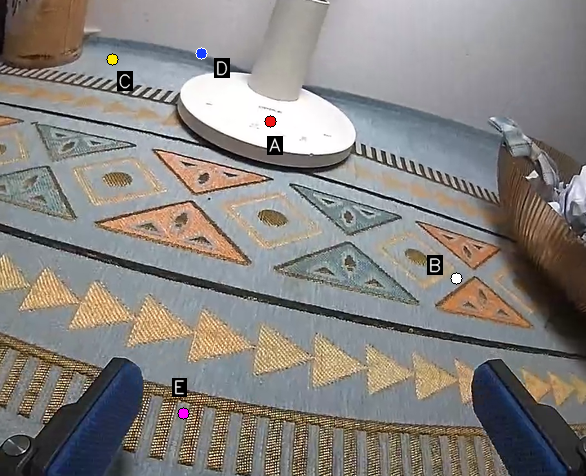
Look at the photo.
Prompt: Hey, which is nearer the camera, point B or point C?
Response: point B

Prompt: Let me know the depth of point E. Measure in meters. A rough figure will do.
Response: 0.14

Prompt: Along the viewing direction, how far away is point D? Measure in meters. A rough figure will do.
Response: 0.40

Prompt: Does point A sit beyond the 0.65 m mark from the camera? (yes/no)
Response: No.

